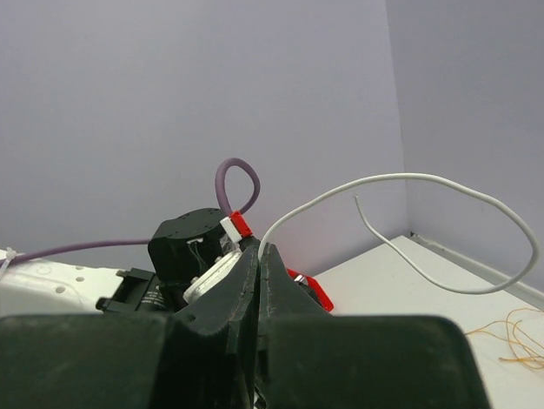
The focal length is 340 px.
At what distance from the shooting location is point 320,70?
71.0 centimetres

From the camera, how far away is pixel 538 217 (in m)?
0.590

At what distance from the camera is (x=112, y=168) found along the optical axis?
61.8 cm

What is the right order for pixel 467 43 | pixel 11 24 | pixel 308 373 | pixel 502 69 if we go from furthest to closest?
pixel 467 43 > pixel 502 69 > pixel 11 24 > pixel 308 373

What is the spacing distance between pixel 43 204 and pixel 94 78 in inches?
9.21

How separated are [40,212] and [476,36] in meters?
0.805

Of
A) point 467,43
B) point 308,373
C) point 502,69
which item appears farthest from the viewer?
point 467,43

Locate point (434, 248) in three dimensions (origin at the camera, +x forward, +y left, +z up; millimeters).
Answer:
(848, -404, -109)

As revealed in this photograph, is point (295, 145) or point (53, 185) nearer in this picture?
point (53, 185)

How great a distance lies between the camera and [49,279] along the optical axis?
322mm

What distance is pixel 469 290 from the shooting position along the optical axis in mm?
647

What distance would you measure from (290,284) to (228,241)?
0.656ft

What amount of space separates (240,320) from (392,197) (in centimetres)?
87.3

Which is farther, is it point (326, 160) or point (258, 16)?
point (326, 160)

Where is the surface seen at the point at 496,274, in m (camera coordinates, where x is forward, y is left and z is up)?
(0.706, -0.470, -0.146)

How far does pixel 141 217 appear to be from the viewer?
66.2 centimetres

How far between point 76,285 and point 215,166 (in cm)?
40.0

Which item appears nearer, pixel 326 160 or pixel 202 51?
pixel 202 51

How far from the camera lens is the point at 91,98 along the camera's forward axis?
57.3 cm

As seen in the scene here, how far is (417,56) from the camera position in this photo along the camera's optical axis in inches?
27.57

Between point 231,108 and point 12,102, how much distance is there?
35.3 centimetres

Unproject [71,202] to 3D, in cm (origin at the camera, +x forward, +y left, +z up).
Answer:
(60.9, 35.6, 0.4)

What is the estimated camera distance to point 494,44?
1.805 feet
